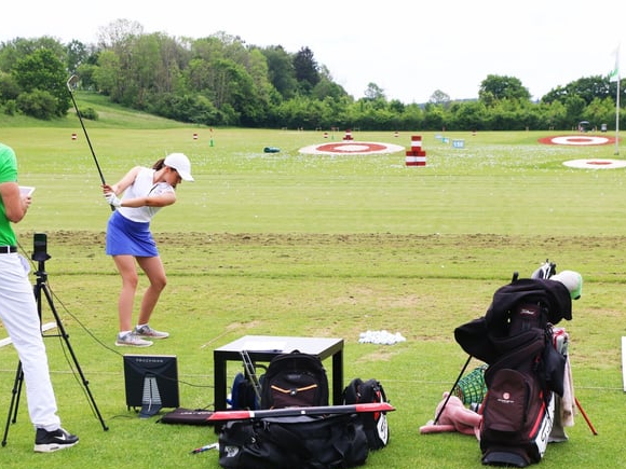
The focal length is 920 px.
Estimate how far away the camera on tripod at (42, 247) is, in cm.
700.0
